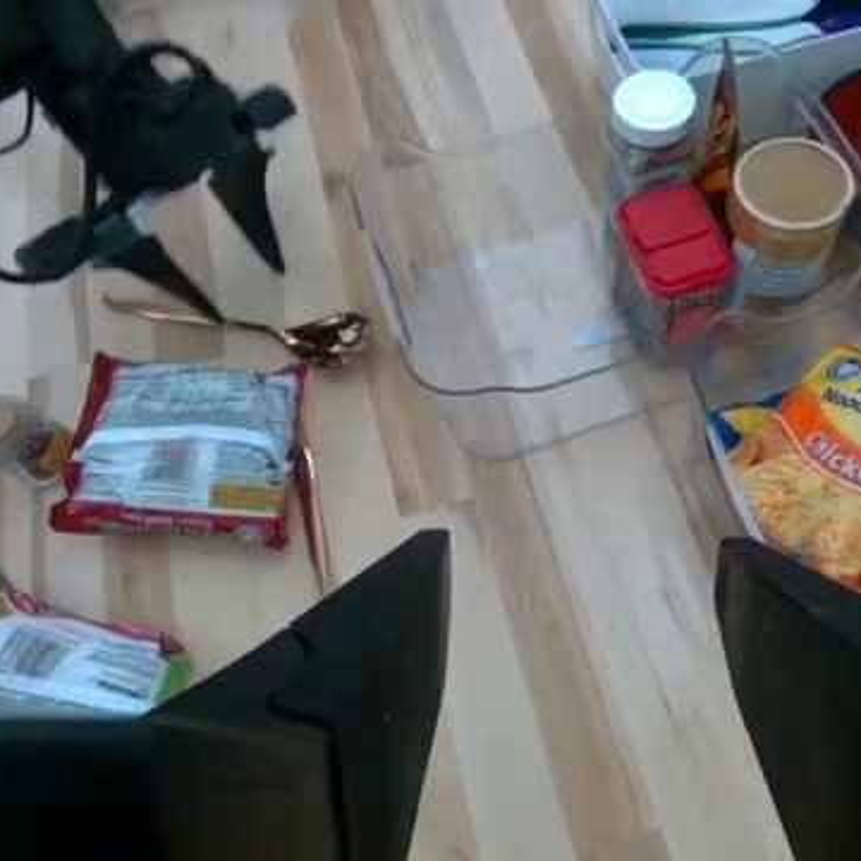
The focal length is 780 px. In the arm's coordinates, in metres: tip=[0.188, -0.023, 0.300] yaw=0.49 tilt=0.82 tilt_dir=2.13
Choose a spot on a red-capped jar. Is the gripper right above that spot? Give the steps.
Red-capped jar: pixel (673, 254)
Going straight down, the gripper lands at: (584, 747)
Error right in the picture ≈ 0.056 m
Error up in the picture ≈ 0.234 m
Picture right, in the arm's axes = (cos(yaw), sin(yaw)) = (cos(0.49), sin(0.49)) = (0.882, 0.471)
Picture up, in the arm's axes = (-sin(yaw), cos(yaw)) = (-0.471, 0.882)
Move = error right × picture right + error up × picture up = 0.056 × (0.882, 0.471) + 0.234 × (-0.471, 0.882) = (-0.061, 0.233) m
Goal = tip + move = (0.188, -0.023) + (-0.061, 0.233) = (0.127, 0.210) m
Length of the move = √((-0.061)² + 0.233²) = 0.241 m
Lined up (within 0.02 m)? 0.241 ≥ 0.02, so no
